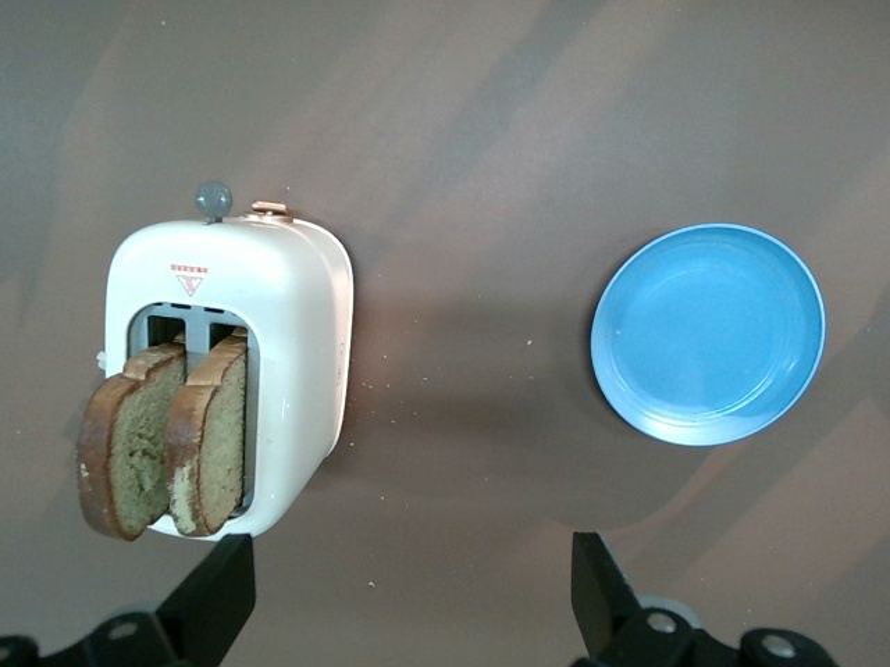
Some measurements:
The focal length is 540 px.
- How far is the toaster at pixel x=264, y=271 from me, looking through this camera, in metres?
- It's 0.338 metres away.
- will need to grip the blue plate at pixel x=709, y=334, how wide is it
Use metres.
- It's about 0.199 metres across.
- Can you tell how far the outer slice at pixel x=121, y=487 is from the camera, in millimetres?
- The outer slice at pixel x=121, y=487 sits about 306 millimetres away.
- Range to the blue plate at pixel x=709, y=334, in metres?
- Approximately 0.487 metres.
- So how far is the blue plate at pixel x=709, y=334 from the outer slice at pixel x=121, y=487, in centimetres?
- About 47.0 centimetres, straight-line.
